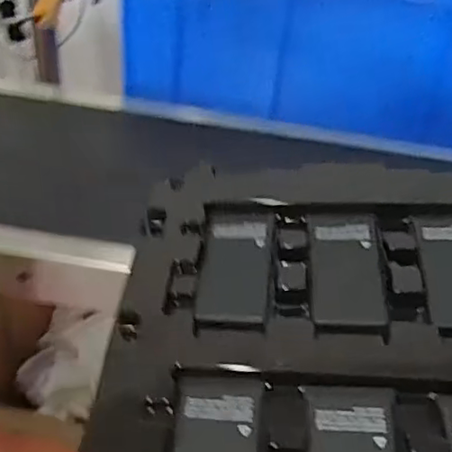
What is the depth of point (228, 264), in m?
0.31
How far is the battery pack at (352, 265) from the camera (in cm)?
31.0
